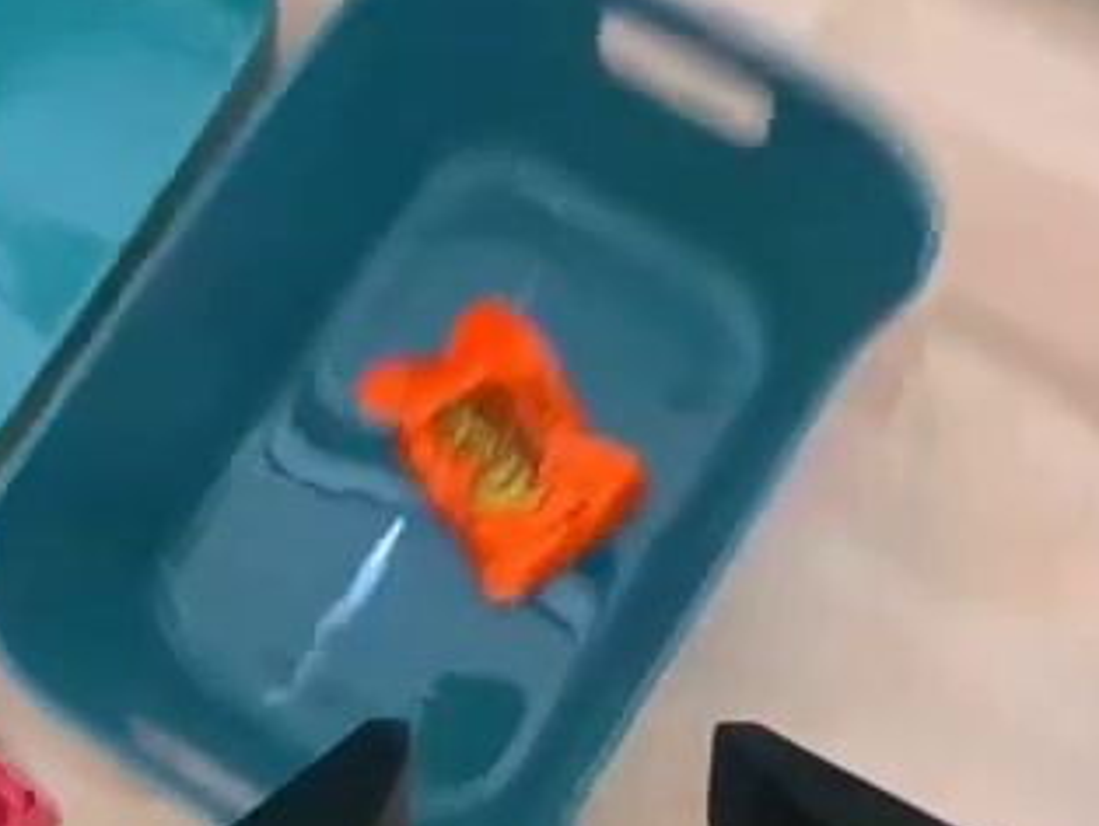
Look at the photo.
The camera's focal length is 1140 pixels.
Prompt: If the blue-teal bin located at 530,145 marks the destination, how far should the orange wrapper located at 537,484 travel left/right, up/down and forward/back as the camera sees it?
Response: left 0.0 inches / up 3.8 inches / forward 0.8 inches

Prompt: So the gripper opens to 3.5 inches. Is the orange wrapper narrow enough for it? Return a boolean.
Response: true

